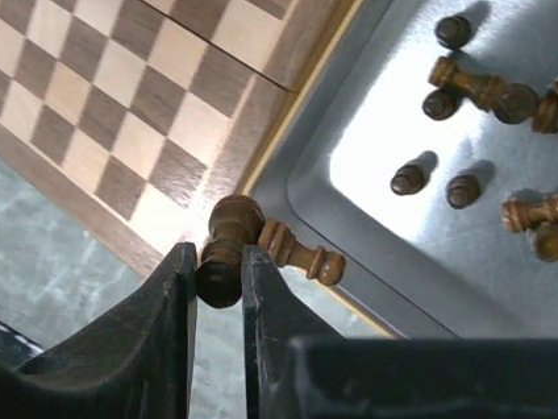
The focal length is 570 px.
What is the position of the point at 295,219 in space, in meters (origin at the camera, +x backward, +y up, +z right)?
(-0.318, -0.005, 0.008)

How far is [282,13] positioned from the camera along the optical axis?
27.8cm

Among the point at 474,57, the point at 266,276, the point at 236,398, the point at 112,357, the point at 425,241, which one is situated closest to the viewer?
the point at 112,357

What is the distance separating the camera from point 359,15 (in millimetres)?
274

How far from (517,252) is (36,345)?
13.65 inches

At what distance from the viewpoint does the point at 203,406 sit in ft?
1.23

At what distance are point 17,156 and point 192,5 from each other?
0.17m

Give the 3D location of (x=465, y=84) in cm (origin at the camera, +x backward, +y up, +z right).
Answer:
(-25.8, 5.6, 8.3)

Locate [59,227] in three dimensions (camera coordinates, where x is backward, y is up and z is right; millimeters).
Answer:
(-399, -13, -157)

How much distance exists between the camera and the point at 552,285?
273mm

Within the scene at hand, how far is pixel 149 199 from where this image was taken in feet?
1.09

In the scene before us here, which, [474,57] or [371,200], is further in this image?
[371,200]

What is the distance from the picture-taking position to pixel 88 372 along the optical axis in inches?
2.70

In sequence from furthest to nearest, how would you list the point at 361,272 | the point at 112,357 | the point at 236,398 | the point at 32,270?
the point at 32,270 > the point at 236,398 > the point at 361,272 > the point at 112,357

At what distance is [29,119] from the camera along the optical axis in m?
0.36

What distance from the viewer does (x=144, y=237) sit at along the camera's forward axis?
33.9 cm

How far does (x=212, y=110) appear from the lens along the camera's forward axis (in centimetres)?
30.3

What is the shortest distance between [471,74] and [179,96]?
15.0 centimetres

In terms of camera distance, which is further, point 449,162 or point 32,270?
point 32,270

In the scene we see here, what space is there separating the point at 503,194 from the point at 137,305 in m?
0.22

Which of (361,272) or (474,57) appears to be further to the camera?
(361,272)

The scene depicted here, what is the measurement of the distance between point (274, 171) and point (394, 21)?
0.315ft

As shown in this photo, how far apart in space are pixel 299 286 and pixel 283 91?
0.11m
